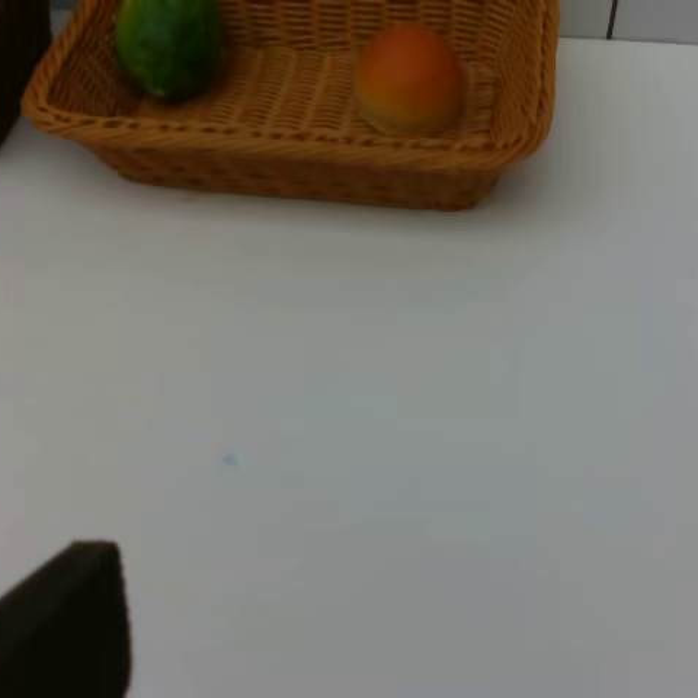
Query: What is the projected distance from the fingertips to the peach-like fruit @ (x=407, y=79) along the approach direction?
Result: 444 millimetres
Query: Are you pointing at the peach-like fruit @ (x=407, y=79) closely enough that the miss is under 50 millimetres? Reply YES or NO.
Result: YES
